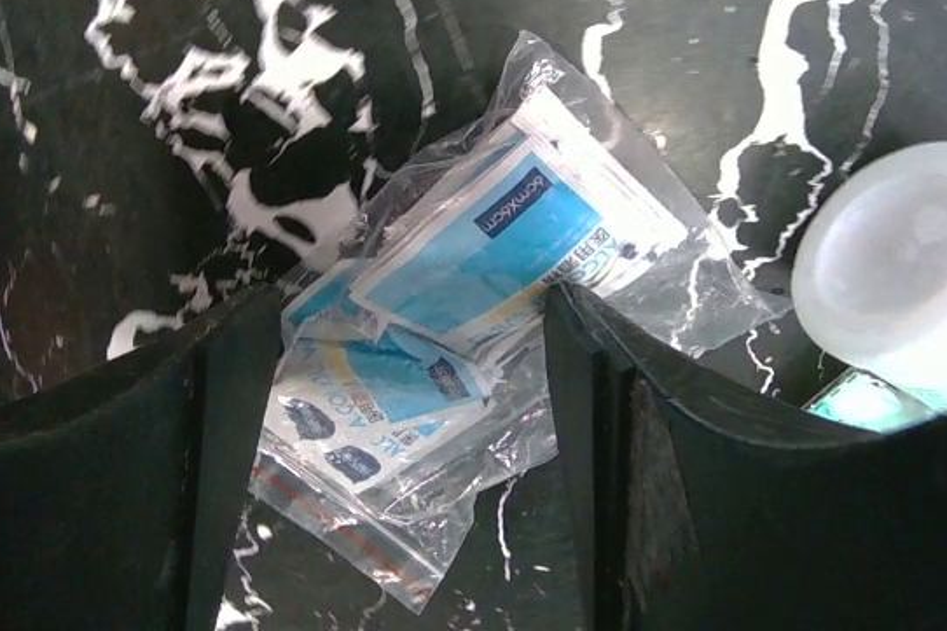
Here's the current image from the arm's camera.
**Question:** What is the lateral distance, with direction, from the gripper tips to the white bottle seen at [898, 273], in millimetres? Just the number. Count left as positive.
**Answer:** -91

